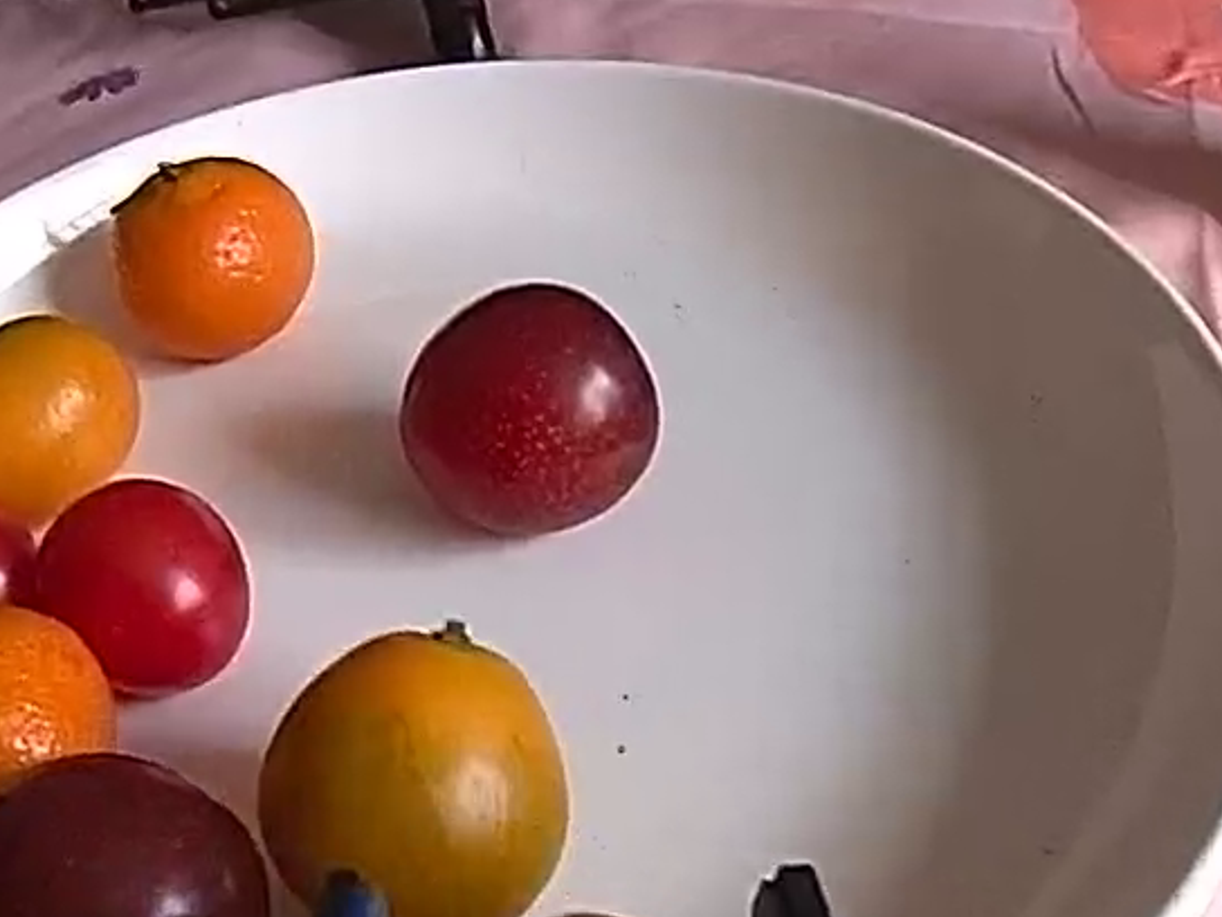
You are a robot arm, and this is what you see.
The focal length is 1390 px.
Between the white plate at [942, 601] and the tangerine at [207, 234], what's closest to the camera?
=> the white plate
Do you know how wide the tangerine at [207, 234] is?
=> 37 millimetres
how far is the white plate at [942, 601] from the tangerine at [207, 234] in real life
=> 144 millimetres
